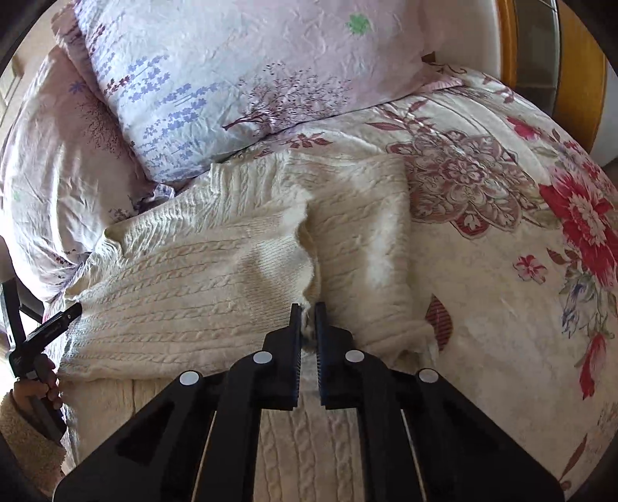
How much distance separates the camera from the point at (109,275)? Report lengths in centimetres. 23.3 cm.
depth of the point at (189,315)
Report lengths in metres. 0.148 m.
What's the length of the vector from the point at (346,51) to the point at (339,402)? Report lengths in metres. 0.252 m.
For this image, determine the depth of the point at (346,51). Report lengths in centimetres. 16.1 cm.
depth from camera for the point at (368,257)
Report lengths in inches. 4.7 in.
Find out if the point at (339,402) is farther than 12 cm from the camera No.
